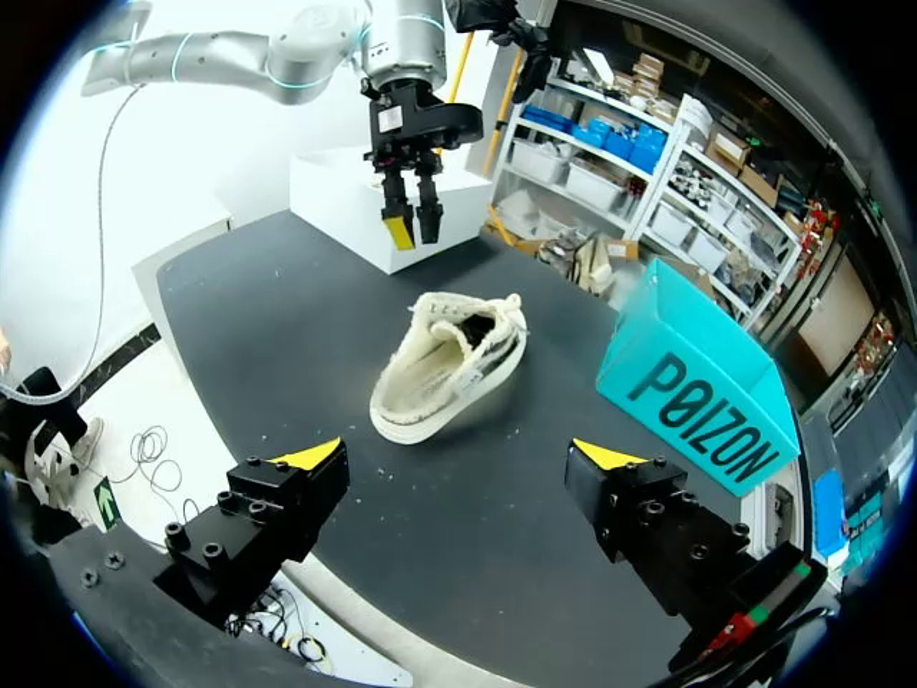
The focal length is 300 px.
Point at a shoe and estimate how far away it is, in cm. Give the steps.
Position in the image: (444, 366)
Opposite edges: (401, 343), (498, 388)
Size in the image = √((498 - 401)² + (388 - 343)²) = 107 px
Actual size ≈ 12.4 cm
Depth = focal length · actual size / size in the image = 300 · 12.4 / 107 = 34.8 cm
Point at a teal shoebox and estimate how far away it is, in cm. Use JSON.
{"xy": [702, 380], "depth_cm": 30.7}
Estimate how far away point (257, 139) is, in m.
0.975
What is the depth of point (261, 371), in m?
0.316
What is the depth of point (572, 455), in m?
0.106
